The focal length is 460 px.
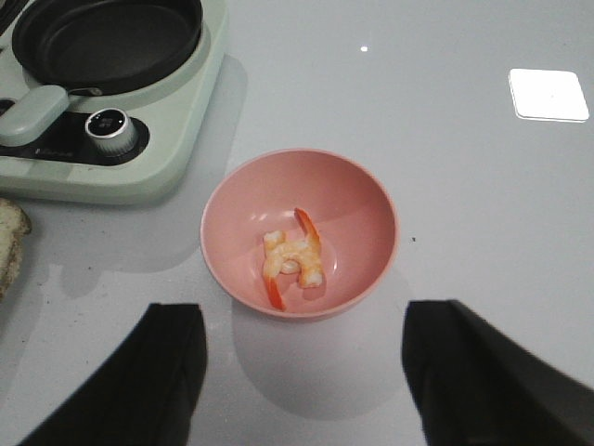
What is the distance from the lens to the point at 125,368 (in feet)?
0.275

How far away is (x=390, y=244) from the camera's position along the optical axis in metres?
0.311

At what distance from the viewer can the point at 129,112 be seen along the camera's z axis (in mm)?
374

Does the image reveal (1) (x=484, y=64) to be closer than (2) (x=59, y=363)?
No

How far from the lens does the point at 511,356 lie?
0.082 m

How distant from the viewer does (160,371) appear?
0.083 metres

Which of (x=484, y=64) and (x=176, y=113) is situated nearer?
(x=176, y=113)

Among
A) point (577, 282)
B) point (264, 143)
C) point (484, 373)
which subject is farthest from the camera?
point (264, 143)

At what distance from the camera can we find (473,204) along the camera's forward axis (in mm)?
389

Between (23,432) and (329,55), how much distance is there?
43.1 cm

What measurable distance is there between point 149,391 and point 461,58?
0.505m

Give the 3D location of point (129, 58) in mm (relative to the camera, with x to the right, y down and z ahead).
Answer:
(-148, -139, 415)

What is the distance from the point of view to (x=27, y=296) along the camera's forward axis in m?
0.350

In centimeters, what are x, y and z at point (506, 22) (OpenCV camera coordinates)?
(24.3, -21.7, 52.9)

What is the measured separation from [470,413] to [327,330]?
0.262 m

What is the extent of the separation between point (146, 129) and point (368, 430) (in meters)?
0.270

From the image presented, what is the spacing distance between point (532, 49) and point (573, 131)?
121mm

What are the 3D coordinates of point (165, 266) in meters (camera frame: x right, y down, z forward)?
(-0.102, 0.043, 0.363)

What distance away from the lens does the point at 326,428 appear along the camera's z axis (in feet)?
0.973

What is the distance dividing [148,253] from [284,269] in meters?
0.114

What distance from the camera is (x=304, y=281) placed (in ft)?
1.098

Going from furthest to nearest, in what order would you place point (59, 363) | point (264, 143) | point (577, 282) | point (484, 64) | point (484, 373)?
1. point (484, 64)
2. point (264, 143)
3. point (577, 282)
4. point (59, 363)
5. point (484, 373)

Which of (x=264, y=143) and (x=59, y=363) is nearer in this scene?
(x=59, y=363)
